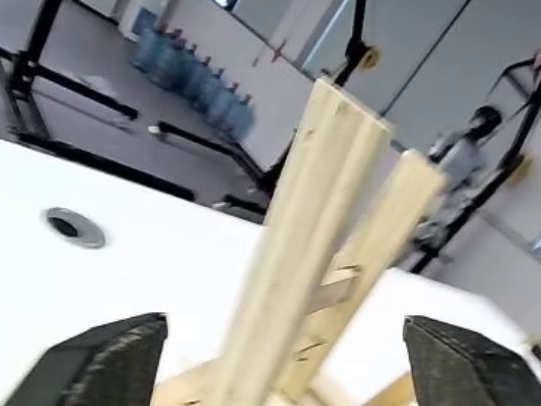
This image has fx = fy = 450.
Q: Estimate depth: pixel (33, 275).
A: 34.2cm.
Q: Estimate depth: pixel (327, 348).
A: 33.2cm.
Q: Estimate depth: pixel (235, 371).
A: 25.0cm.
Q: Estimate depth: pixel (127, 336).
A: 8.0cm.
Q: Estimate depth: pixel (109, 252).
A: 42.4cm.
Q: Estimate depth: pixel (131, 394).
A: 7.8cm.
